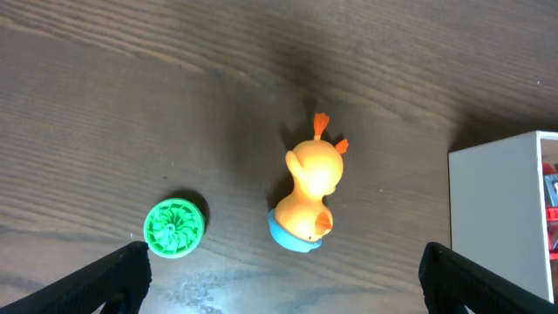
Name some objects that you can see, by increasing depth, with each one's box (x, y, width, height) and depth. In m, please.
orange rubber duck toy: [268, 113, 80, 139], 0.238 m
white box: [449, 131, 109, 172], 0.241 m
green round plastic toy: [144, 198, 61, 60], 0.250 m

